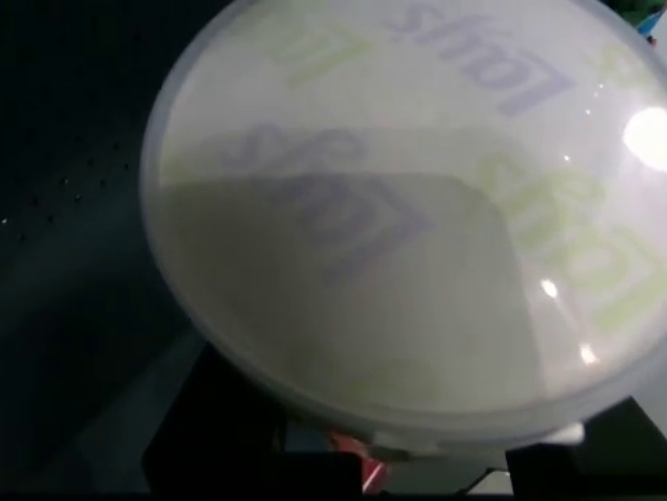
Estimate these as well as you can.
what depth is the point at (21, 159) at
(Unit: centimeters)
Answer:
~34.3 centimeters
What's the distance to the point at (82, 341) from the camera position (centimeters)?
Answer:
~34.1 centimeters
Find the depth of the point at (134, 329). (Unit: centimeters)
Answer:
~34.7 centimeters
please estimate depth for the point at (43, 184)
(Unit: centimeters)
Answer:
~36.3 centimeters
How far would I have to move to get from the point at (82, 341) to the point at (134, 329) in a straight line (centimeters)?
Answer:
~3.6 centimeters
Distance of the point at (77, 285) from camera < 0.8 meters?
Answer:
Yep
